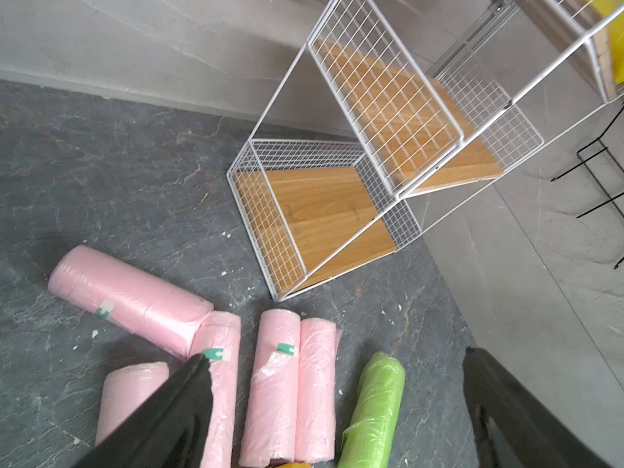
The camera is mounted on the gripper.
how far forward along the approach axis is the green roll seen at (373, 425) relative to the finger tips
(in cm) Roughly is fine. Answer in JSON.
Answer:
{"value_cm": 15}
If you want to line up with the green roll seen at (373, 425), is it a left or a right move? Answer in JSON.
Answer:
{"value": "right"}
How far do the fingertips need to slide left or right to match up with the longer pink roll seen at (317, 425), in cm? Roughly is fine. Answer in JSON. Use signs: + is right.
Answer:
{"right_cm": -2}
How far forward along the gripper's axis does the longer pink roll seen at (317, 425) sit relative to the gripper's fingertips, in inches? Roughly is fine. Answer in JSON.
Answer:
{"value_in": 5}
